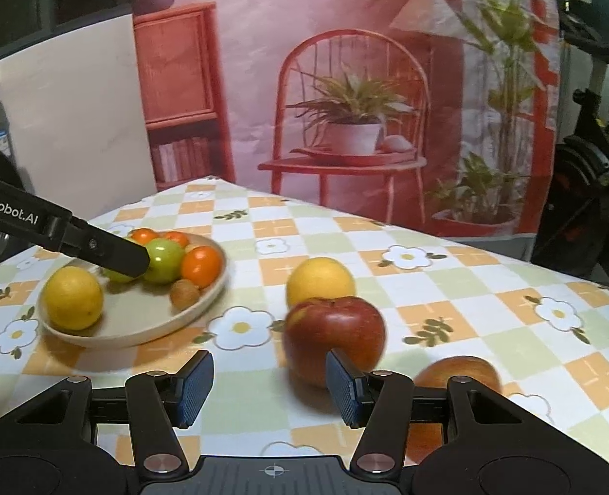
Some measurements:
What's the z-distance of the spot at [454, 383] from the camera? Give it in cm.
8.4 cm
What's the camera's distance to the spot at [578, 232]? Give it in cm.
98.2 cm
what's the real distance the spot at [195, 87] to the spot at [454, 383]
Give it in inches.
34.4 in
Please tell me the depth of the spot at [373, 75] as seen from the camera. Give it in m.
0.839 m
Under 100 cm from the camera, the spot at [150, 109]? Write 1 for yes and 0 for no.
1
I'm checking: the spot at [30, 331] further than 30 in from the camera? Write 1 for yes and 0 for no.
0
